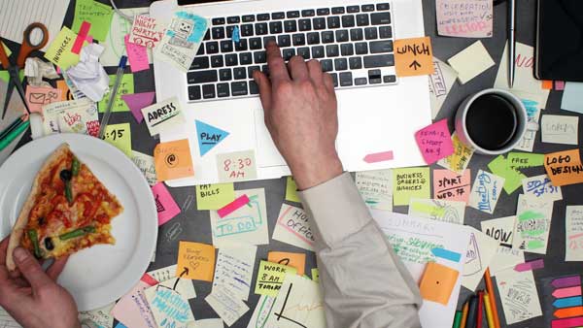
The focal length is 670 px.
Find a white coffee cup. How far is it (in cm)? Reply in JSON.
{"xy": [519, 121], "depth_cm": 82.5}
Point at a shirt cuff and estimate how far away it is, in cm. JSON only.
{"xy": [335, 209], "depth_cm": 79.5}
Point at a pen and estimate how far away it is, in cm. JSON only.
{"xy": [112, 96], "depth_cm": 87.3}
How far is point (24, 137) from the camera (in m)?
0.878
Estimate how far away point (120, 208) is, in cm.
86.1
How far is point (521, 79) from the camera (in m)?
0.882
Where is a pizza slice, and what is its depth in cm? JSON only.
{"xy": [64, 210], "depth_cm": 88.0}
